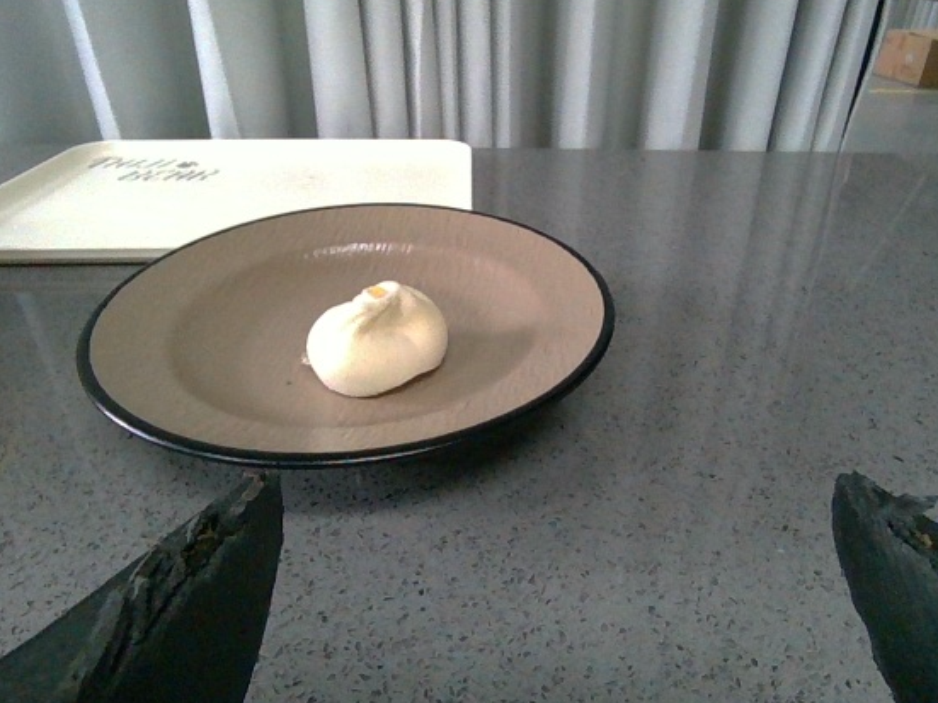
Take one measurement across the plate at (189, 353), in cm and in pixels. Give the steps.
True size ≈ 21.5 cm
Edge pixels: (79, 365), (612, 305)
Apparent size = sqrt((612 - 79)^2 + (365 - 305)^2) = 536 px
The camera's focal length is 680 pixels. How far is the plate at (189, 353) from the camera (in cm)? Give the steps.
Depth = focal length * true size / apparent size = 680 * 21.5 / 536 = 27.3 cm
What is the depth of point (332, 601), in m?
0.218
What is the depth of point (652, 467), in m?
0.277
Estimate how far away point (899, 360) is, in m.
0.353
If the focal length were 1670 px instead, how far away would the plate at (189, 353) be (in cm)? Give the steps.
Depth = focal length * true size / apparent size = 1670 * 21.5 / 536 = 67.0 cm
